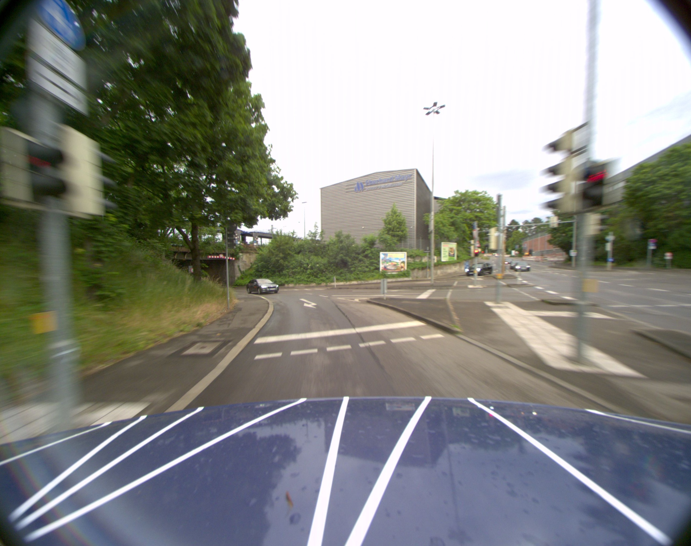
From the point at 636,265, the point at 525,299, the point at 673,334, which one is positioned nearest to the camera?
the point at 673,334

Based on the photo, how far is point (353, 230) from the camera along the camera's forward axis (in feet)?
144

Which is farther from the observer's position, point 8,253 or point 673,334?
point 8,253

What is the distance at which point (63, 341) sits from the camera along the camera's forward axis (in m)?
4.18

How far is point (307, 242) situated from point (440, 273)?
20934 mm

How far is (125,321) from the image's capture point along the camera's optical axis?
19.5 feet

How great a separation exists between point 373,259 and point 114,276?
28.3 meters

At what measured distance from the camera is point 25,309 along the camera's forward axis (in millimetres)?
4926

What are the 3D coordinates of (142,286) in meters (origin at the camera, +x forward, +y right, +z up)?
(7.98, -6.74, -0.36)

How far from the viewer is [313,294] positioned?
64.1ft

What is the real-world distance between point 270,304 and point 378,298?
6.57 m

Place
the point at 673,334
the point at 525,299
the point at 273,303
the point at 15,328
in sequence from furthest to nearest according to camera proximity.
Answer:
the point at 273,303 → the point at 525,299 → the point at 673,334 → the point at 15,328

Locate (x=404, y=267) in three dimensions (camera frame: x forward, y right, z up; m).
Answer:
(32.98, 7.83, 1.11)

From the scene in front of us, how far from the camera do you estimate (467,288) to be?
19.0 meters

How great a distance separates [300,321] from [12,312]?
6.44m

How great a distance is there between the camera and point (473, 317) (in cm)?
806

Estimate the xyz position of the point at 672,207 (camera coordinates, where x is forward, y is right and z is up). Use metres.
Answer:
(27.82, 37.37, 7.82)

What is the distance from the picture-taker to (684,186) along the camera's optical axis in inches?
1091

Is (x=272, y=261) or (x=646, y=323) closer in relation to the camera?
(x=646, y=323)

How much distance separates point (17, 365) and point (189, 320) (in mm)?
4576

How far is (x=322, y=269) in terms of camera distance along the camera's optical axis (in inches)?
1272

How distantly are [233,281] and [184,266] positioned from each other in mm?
12480
